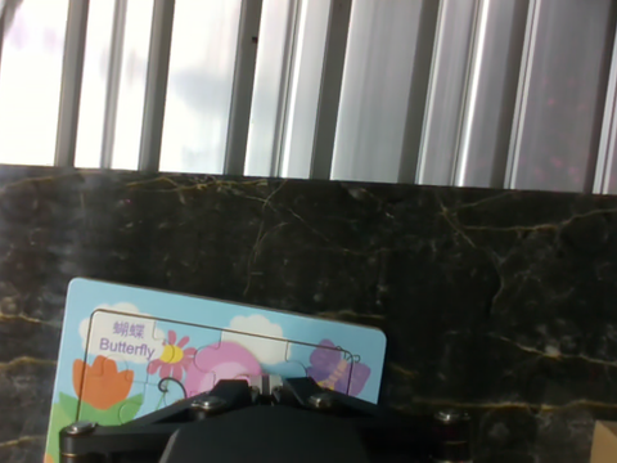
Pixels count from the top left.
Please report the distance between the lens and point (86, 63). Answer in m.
I'd say 0.26 m.
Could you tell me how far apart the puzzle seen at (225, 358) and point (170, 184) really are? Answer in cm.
That's roughly 8 cm.
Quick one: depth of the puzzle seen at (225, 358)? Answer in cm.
Roughly 26 cm.
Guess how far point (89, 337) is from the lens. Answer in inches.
10 in, roughly.
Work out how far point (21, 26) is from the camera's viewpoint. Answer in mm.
Around 263 mm.
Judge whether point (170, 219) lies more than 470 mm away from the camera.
No.
